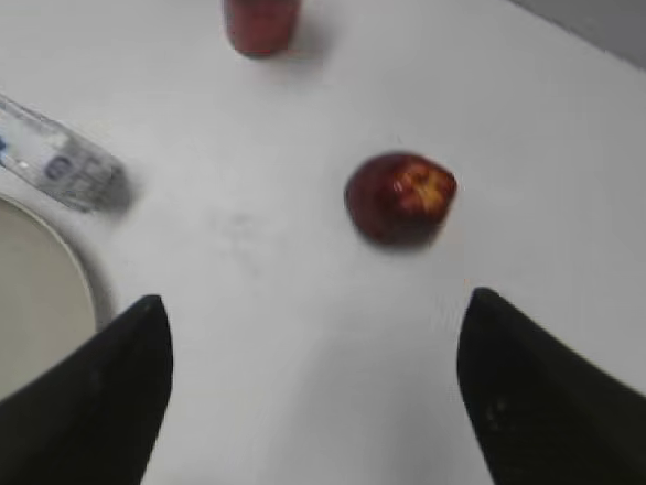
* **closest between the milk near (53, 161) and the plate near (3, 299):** the milk
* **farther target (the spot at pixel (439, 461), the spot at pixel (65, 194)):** the spot at pixel (439, 461)
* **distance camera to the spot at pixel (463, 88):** 0.410 m
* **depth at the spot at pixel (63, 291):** 0.377 m
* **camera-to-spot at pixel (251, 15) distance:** 0.347 m
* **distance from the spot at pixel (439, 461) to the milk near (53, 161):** 0.323 m
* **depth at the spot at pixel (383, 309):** 0.399 m
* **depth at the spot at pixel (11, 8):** 0.396 m
